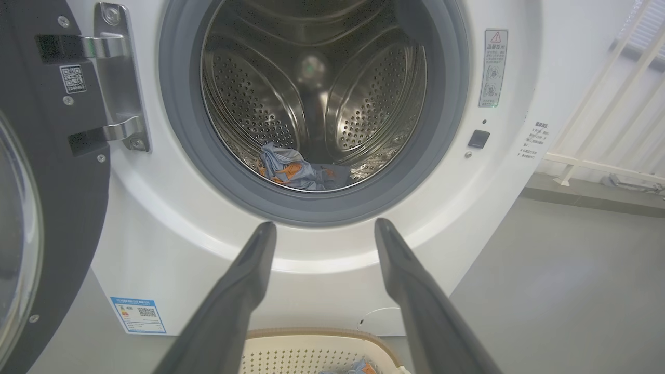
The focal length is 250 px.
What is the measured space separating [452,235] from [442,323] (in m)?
0.357

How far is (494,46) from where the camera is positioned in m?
0.262

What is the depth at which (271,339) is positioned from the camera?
0.396m

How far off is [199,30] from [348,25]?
367 mm

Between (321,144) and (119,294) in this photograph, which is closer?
(119,294)

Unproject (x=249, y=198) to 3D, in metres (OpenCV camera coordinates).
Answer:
(-0.108, -0.003, 0.335)

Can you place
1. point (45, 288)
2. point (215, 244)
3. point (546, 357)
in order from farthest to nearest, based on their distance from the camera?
point (546, 357)
point (215, 244)
point (45, 288)

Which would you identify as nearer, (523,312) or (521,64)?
(521,64)

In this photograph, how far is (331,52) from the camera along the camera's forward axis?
535mm

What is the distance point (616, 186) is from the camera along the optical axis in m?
1.519

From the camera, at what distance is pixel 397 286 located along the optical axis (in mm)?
80

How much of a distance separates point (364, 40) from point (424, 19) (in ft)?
1.038

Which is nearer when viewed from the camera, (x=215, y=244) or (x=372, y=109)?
(x=215, y=244)

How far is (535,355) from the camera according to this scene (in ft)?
1.918

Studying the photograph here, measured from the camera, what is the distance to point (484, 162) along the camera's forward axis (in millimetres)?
336

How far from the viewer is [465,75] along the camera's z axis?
0.904 feet

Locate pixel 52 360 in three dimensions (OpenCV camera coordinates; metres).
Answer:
(-0.474, 0.268, 0.404)

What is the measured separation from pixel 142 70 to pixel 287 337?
39.4 cm

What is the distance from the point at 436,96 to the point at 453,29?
0.069 m

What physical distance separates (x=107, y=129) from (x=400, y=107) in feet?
1.837

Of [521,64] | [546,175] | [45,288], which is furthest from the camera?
[546,175]

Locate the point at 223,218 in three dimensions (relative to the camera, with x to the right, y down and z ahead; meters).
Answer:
(-0.146, 0.023, 0.345)

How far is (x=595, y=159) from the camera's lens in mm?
1375
